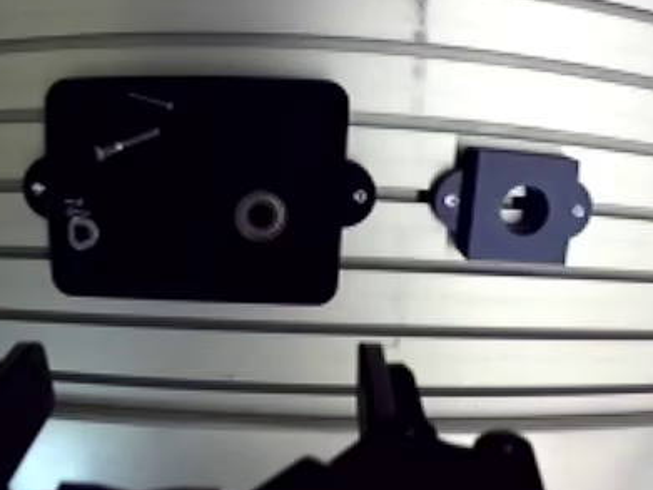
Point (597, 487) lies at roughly 50.6 cm from the camera.
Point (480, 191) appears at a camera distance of 41.4 cm.
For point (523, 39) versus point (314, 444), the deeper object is point (314, 444).
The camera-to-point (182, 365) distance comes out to 46.1 cm.
